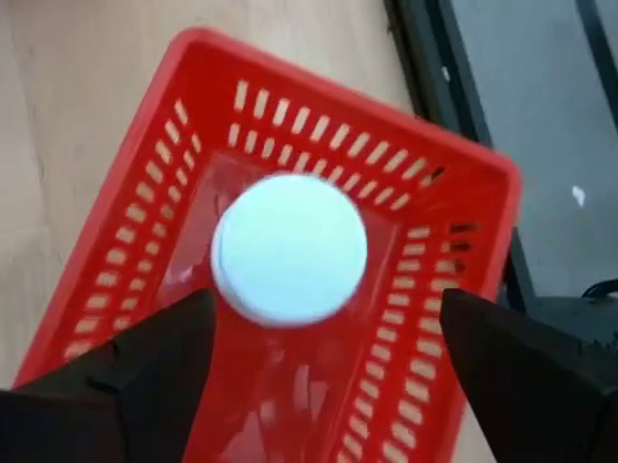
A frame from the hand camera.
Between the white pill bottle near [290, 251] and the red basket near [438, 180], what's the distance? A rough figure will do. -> 3 inches
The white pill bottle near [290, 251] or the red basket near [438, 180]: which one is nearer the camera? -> The white pill bottle
